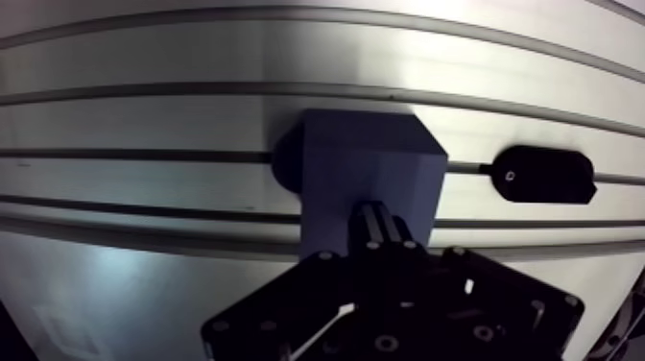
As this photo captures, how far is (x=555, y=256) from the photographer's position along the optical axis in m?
0.288

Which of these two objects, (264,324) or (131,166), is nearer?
(264,324)

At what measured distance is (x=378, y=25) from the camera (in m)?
0.213

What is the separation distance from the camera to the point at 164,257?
286 mm

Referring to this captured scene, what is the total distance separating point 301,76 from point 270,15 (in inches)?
1.77

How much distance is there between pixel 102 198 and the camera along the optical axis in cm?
27.4

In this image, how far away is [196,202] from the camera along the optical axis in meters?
0.274

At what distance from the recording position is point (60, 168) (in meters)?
0.262

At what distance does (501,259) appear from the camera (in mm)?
288

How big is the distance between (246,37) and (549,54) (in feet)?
0.709

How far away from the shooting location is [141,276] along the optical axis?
29.8 centimetres

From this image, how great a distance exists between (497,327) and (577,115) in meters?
0.250

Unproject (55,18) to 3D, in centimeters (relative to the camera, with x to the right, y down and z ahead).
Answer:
(-18.7, -12.2, 20.4)

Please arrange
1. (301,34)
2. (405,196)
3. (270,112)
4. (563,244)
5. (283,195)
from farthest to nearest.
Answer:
1. (563,244)
2. (283,195)
3. (270,112)
4. (301,34)
5. (405,196)

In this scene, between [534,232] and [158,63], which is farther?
[534,232]

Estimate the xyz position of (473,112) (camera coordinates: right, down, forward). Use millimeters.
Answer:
(116, -50, 237)

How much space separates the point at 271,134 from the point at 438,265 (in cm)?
16.0

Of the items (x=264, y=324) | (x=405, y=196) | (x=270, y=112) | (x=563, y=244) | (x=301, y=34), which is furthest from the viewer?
(x=563, y=244)

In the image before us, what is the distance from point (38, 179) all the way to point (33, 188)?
0.053ft

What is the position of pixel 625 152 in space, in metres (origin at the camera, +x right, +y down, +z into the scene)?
(0.292, -0.030, 0.245)

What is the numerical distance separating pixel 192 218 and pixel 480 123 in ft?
0.757

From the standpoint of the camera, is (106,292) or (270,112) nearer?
(270,112)

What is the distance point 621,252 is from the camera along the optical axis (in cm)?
28.6
